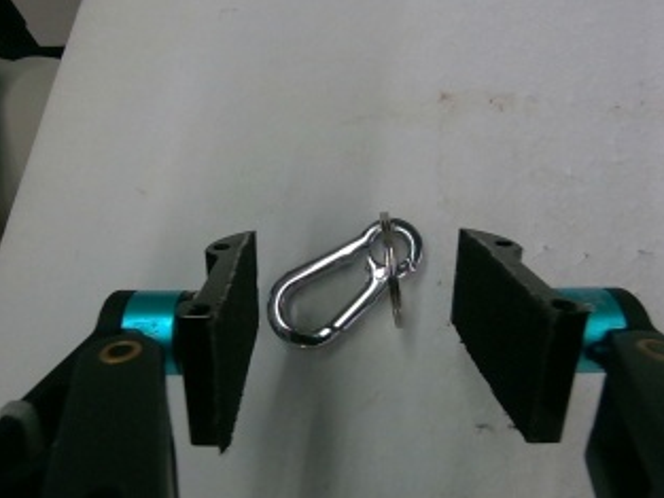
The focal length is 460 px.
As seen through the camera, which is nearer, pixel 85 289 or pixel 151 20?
pixel 85 289

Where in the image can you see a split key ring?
(399,259)

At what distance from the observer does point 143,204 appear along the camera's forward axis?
0.482ft

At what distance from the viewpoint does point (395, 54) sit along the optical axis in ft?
0.520

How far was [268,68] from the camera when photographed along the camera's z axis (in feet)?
0.525

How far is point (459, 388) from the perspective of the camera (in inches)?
4.92

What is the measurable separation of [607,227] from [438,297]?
0.053m

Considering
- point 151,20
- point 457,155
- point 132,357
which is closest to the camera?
point 132,357

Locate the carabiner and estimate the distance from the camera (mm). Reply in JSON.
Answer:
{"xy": [334, 287], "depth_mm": 135}

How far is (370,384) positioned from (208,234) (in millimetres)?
66

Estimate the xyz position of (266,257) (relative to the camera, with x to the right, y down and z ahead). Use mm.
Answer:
(-20, 3, 139)

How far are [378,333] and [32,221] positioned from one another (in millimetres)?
118

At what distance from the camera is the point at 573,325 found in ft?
0.230

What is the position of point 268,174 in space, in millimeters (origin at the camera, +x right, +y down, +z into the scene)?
(-21, -24, 147)

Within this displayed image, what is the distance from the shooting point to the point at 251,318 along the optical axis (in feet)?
0.307

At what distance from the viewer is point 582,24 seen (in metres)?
0.157

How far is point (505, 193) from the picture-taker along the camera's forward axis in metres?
0.141

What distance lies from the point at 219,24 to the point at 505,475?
0.562ft

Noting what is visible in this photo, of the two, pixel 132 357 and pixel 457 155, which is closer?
pixel 132 357
